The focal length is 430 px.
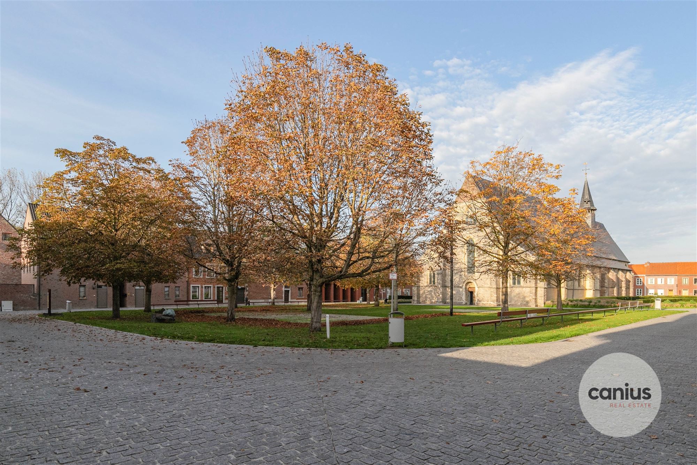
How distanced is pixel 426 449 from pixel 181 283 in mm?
47577

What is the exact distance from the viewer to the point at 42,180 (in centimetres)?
4634

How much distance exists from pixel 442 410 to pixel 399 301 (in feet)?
195

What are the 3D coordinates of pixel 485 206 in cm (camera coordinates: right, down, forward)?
(1022, -194, 3197)

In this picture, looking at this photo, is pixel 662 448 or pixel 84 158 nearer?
pixel 662 448

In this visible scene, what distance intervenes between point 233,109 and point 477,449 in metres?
15.4

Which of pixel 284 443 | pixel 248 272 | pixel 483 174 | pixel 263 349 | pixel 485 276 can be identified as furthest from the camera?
pixel 485 276

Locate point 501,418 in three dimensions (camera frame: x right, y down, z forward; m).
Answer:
(2.22, 2.70, 6.22)

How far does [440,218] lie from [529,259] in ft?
90.0

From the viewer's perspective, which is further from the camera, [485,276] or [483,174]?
[485,276]

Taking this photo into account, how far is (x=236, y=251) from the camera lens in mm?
20375

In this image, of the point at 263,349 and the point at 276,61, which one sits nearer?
the point at 263,349

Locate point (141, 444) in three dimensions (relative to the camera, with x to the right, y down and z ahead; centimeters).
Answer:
(-246, 252, 509)

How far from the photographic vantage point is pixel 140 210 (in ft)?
82.4

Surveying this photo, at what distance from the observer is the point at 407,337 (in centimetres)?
1612

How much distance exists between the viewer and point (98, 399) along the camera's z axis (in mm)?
7043

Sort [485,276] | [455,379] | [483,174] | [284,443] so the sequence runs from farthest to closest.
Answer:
1. [485,276]
2. [483,174]
3. [455,379]
4. [284,443]

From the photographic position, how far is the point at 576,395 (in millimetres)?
7621

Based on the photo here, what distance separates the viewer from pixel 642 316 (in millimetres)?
29688

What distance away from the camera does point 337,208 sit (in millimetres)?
16438

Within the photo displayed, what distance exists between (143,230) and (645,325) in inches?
1168

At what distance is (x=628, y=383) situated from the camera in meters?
8.45

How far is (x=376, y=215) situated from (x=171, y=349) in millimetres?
8263
